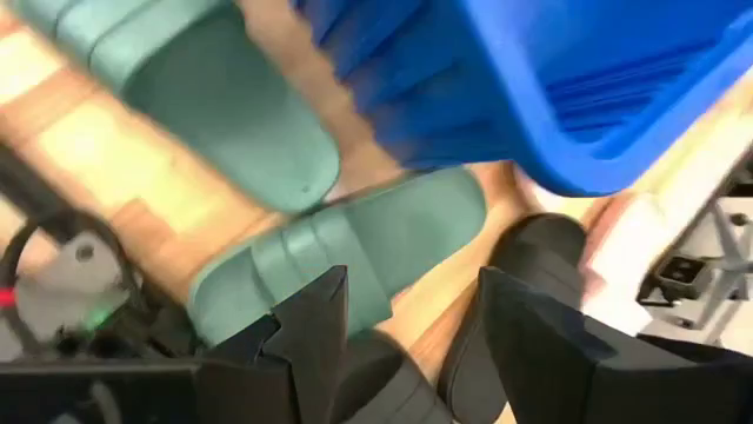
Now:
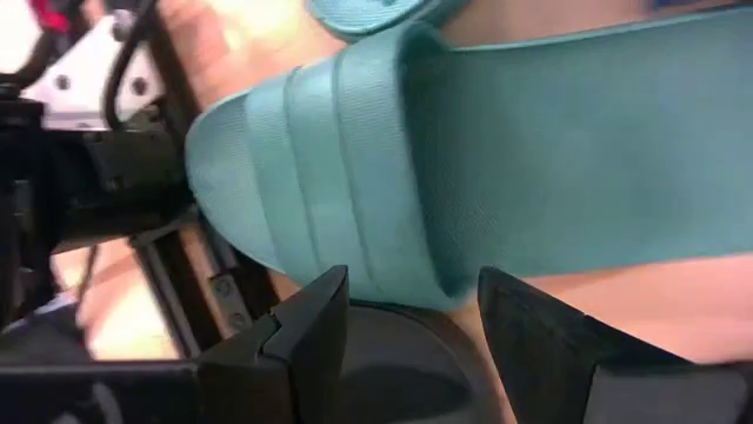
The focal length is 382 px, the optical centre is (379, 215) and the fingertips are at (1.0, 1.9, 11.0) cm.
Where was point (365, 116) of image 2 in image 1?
[340, 242]
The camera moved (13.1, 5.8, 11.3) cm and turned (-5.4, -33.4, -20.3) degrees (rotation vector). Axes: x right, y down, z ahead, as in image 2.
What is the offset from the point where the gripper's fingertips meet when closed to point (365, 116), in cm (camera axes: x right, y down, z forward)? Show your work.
Match in image 1: (340, 242)
Lens distortion: small
Corrected for the turn = (340, 242) rotated by (5.4, 33.4, 20.3) degrees = (572, 233)
Parallax in x = 572 - 365 = 207 px
Pixels from centre = 572 - 379 = 193 px
Depth = (focal length × move right - pixels from centre × move ahead) / parallax = (382 × 13.1 - 193 × 11.3) / 207 = (5004.2 - 2180.9) / 207 = 2823.3 / 207 = 13.6 cm
Right of the camera = (x - centre x) × depth / focal length = (365 - 379) × 13.6 / 382 = -0.5 cm
Down from the camera = (y - centre y) × depth / focal length = (116 - 215) × 13.6 / 382 = -3.5 cm
Offset = (right, down, depth) - fingertips = (-0.5, -3.5, 13.6) - (1.0, 1.9, 11.0) = (-1.5, -5.4, 2.6) cm
Is that point where the fingertips would close? no
